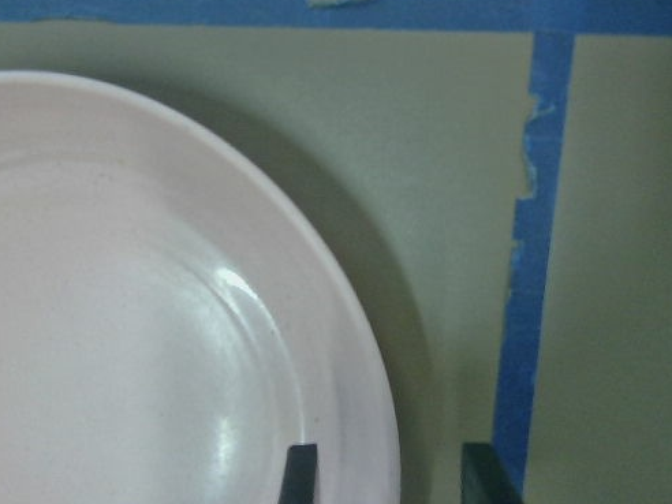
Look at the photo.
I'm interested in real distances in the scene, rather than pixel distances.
1. Please determine how far apart the spot at (183, 120) and the spot at (129, 372) are.
79mm
2. What's the distance from my viewpoint to the spot at (129, 372)?
191mm
3. What distance is the spot at (413, 109) from the camera at?
167mm
